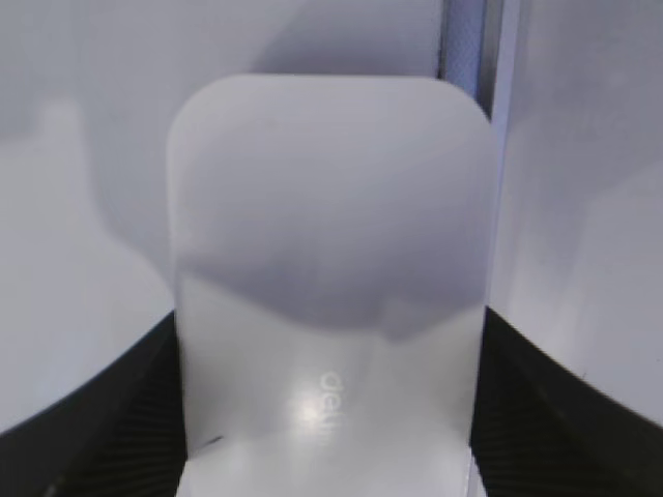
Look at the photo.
How far does the eraser at pixel column 328, row 239 lie from the point of view of this shot, in centimeters? Roughly is fine. Just the number.
Answer:
9
What distance separates pixel column 499, row 252 from the camera, in centimeters? Roughly is fine. Just the number.
Answer:
15
Of pixel column 46, row 283 and pixel column 328, row 174, which lies nearer to the camera?
Answer:
pixel column 328, row 174
How far into the scene is pixel column 510, row 337, counting from the camera, in centimeters? Roughly is fine. Just the number.
Answer:
10
Distance from the eraser at pixel column 328, row 239 to pixel column 604, row 366, in centimeters? Roughly is fine. Just the number.
Answer:
13
How much distance separates the camera from pixel column 604, row 366, in centimeters? Roughly is fine. Just the number.
Answer:
18
